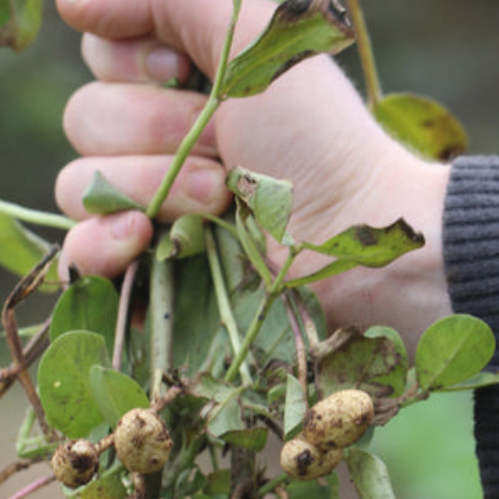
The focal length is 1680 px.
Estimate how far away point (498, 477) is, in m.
0.529
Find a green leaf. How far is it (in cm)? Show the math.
Position in the image: (288, 42)
Edges: (222, 89), (340, 5)
Size in pixels = √((340 − 222)² + (89 − 5)²) = 145 px
Actual size ≈ 3.9 cm
Depth = focal length × actual size ÷ size in pixels = 1680 × 3.9 ÷ 145 = 45.2 cm
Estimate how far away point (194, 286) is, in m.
0.538
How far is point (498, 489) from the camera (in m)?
0.533
